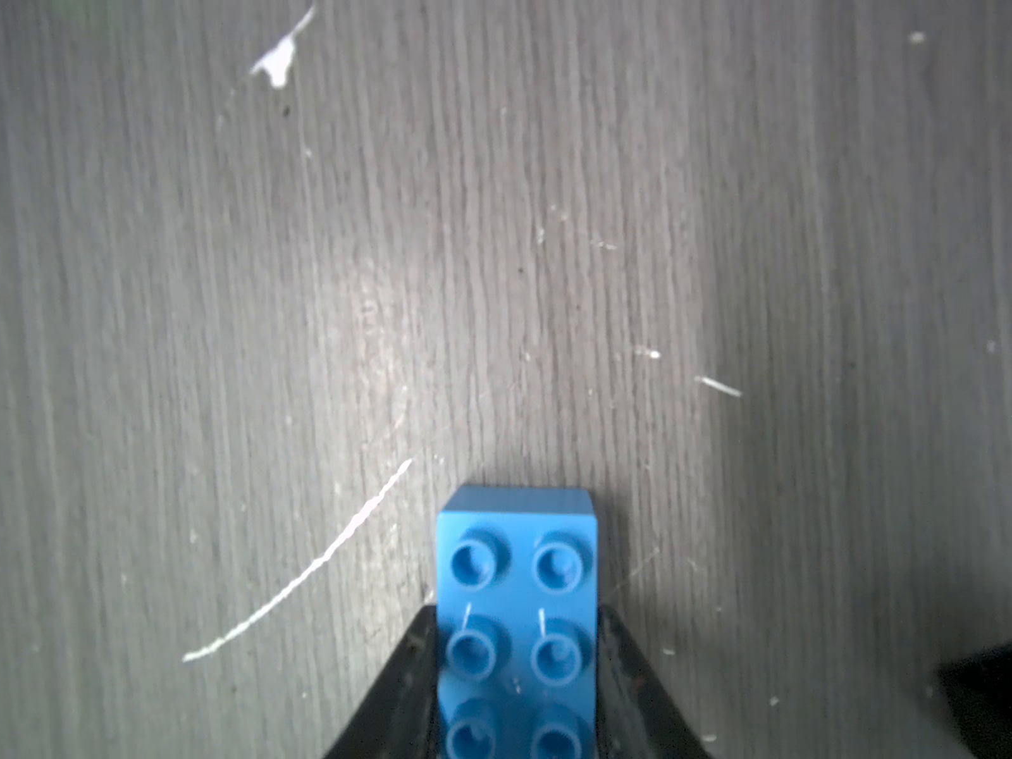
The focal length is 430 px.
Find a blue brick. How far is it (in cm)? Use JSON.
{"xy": [515, 536], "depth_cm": 8.4}
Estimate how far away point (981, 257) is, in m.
0.091
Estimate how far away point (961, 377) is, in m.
0.092
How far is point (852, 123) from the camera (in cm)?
9.3
